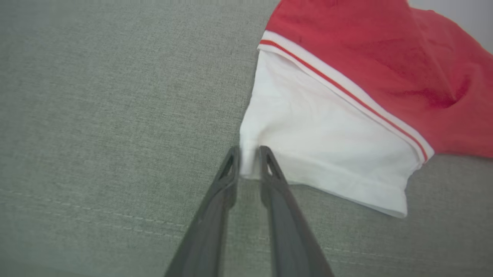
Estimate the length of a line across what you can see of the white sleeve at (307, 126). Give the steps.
Physical span ≈ 13.8 cm
Edge pixels: (246, 110), (416, 154)
Span in the image = √((416 - 246)² + (154 - 110)²) = 176 px
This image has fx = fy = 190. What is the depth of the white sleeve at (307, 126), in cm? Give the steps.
Depth = focal length · physical span / span in the image = 190 · 13.8 / 176 = 14.9 cm
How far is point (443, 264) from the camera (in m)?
0.124
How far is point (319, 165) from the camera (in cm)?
13.2
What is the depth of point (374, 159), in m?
0.136
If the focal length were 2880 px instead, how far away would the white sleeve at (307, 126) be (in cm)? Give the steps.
Depth = focal length · physical span / span in the image = 2880 · 13.8 / 176 = 225.8 cm
